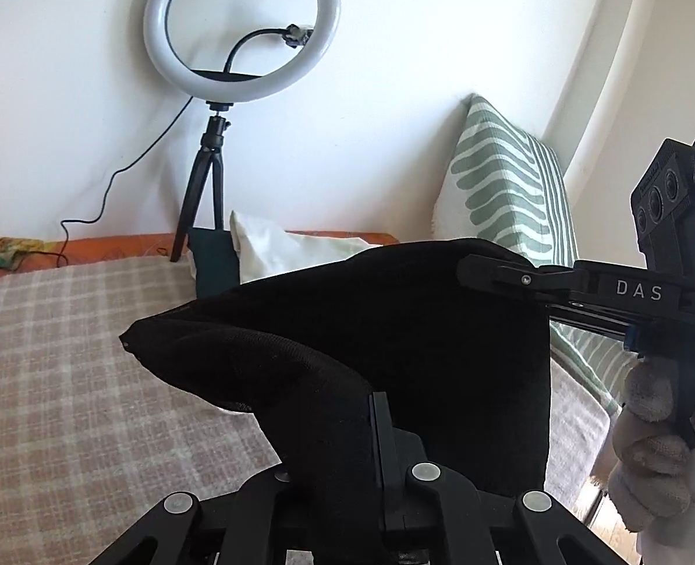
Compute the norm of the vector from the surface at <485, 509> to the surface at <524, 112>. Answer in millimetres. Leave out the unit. 1112
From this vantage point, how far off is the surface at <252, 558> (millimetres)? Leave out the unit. 48
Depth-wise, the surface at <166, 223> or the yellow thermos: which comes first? not found
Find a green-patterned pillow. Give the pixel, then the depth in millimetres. <509, 179>, 731 millimetres
